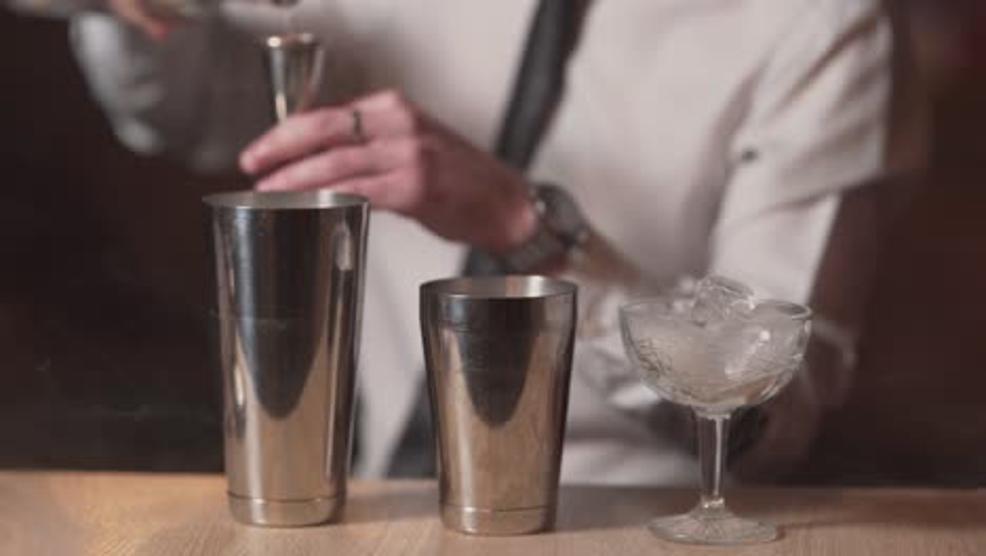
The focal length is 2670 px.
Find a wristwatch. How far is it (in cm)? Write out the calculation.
Position in the image: (550, 232)
Edge pixels: (527, 272), (569, 194)
Apparent span = sqrt((569 - 527)^2 + (272 - 194)^2) = 89 px
True span: about 5.5 cm
Distance from the camera = focal length * true span / apparent span = 2670 * 5.5 / 89 = 165.0 cm
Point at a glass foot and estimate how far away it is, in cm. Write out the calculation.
Position in the image: (713, 529)
Edge pixels: (647, 525), (778, 531)
Apparent span = sqrt((778 - 647)^2 + (531 - 525)^2) = 131 px
True span: about 6.9 cm
Distance from the camera = focal length * true span / apparent span = 2670 * 6.9 / 131 = 140.6 cm
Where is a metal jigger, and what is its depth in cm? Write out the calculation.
Position in the image: (293, 72)
Edge pixels: (285, 118), (296, 34)
Apparent span = sqrt((296 - 285)^2 + (118 - 34)^2) = 85 px
True span: about 5.1 cm
Distance from the camera = focal length * true span / apparent span = 2670 * 5.1 / 85 = 160.2 cm
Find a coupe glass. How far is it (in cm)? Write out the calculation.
Position in the image: (715, 382)
Edge pixels: (711, 544), (717, 279)
Apparent span = sqrt((717 - 711)^2 + (544 - 279)^2) = 265 px
True span: about 13.8 cm
Distance from the camera = focal length * true span / apparent span = 2670 * 13.8 / 265 = 139.0 cm
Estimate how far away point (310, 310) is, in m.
1.41
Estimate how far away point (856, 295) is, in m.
1.64
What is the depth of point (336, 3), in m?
1.66
